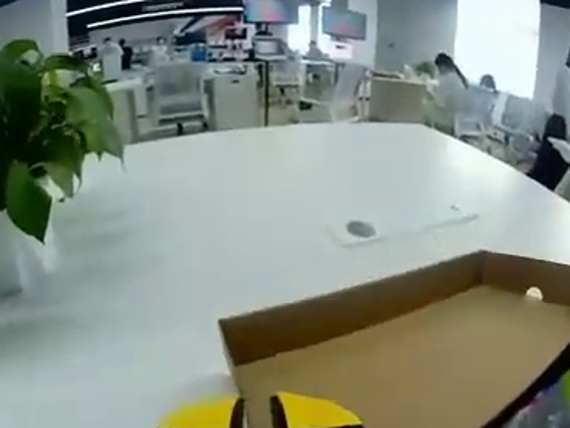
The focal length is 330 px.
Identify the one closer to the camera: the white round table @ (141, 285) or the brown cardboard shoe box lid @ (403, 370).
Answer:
brown cardboard shoe box lid
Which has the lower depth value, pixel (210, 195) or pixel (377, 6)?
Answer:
pixel (210, 195)
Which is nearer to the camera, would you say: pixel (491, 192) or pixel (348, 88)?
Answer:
pixel (491, 192)
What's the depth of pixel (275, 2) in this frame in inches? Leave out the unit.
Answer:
108.8
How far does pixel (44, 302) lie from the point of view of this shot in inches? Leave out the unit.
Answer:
11.7
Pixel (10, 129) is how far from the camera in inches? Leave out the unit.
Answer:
9.0
